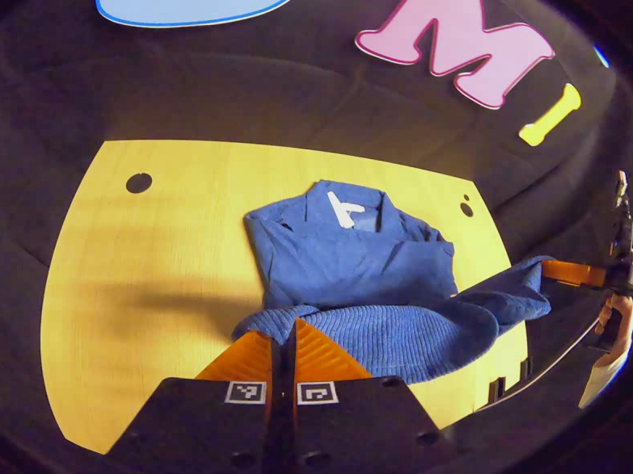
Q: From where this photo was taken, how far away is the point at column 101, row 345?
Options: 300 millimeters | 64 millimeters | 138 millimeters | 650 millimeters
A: 300 millimeters
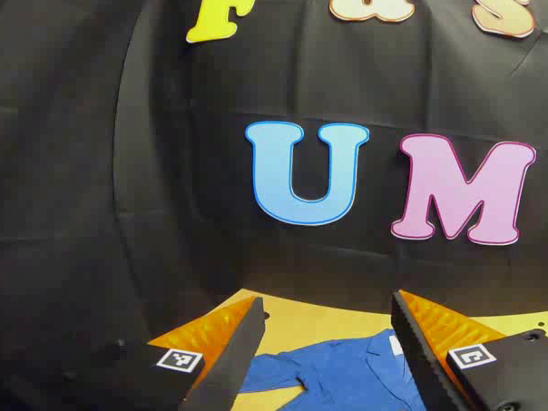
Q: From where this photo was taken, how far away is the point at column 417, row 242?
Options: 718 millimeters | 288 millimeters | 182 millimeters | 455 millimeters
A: 718 millimeters
